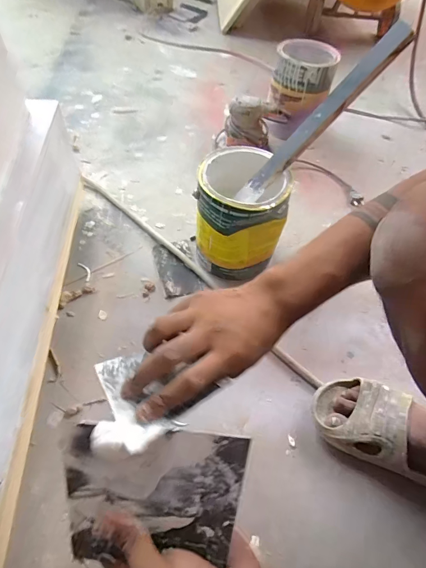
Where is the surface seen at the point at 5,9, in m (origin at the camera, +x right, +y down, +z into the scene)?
(-0.751, -0.992, 1.338)

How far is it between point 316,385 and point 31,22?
159.7 centimetres

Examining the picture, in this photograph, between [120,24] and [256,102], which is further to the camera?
[120,24]

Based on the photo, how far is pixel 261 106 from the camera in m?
0.914

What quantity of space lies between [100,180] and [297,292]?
0.678m

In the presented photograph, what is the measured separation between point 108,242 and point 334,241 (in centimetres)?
53.5

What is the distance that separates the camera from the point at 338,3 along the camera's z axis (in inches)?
52.33

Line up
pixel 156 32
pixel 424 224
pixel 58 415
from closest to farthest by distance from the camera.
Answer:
pixel 424 224
pixel 58 415
pixel 156 32

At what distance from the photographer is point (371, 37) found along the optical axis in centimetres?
149.8

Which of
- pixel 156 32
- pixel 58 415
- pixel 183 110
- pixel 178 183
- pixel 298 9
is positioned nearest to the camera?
pixel 58 415

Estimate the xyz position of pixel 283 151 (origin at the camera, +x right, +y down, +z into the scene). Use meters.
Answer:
(0.120, -0.225, 0.627)

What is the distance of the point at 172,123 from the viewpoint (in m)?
1.046

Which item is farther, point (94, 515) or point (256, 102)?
point (256, 102)

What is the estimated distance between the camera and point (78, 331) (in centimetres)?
66.6

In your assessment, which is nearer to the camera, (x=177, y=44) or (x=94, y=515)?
(x=94, y=515)

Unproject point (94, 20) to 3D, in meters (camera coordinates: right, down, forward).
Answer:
(-0.449, -0.999, 1.400)

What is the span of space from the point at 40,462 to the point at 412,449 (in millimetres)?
529

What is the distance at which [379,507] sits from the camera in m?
0.530

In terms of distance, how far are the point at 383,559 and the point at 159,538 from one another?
15.24 inches

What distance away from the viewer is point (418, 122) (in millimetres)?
1133

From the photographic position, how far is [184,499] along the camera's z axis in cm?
28.0

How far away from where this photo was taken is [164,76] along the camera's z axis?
48.48 inches

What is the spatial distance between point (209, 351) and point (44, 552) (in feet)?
1.249
